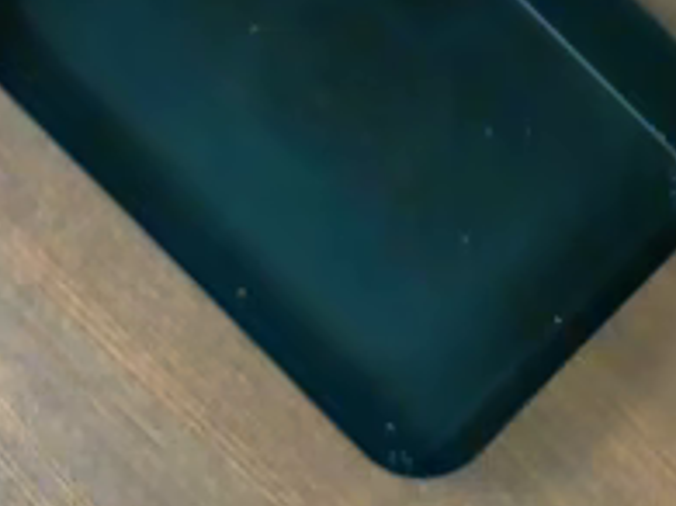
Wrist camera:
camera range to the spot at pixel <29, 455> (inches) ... 15
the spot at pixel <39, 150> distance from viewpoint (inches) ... 16
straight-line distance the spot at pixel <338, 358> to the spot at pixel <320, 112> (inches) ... 4
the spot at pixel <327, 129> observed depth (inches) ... 17
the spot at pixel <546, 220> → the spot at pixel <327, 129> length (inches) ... 3
